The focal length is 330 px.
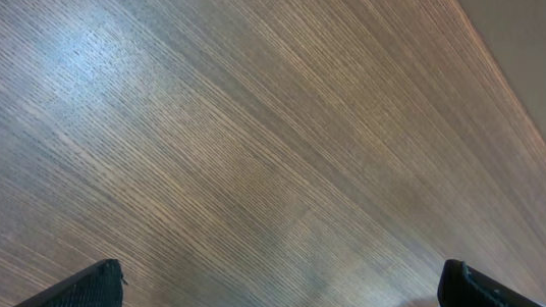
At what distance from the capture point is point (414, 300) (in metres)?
0.358

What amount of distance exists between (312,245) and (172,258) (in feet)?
0.420

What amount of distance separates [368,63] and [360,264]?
20.3cm

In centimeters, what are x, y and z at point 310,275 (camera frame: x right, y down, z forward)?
(3.6, 11.9, 31.8)

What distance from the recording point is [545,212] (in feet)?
1.371

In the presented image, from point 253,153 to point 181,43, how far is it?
4.27 inches

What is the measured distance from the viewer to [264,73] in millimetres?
295

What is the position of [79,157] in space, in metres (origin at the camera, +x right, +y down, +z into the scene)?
(-0.146, 0.003, 0.254)

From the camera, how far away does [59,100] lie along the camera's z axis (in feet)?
0.815

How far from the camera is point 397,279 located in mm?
350

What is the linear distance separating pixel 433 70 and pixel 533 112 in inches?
6.30

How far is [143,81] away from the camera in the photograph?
26.5cm

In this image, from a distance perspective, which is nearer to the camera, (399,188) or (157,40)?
(157,40)

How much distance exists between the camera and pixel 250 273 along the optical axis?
299 mm

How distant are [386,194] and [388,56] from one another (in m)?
0.141

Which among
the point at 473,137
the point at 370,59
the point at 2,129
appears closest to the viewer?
the point at 2,129

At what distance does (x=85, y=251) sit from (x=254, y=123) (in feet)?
0.552

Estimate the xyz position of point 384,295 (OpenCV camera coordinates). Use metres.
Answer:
(0.119, 0.151, 0.345)

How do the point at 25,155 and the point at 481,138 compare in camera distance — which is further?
the point at 481,138

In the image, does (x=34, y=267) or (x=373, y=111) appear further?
(x=373, y=111)

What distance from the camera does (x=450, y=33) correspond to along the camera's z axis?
0.356 metres

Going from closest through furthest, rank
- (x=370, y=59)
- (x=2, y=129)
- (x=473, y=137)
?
1. (x=2, y=129)
2. (x=370, y=59)
3. (x=473, y=137)

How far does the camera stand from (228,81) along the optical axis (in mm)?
286
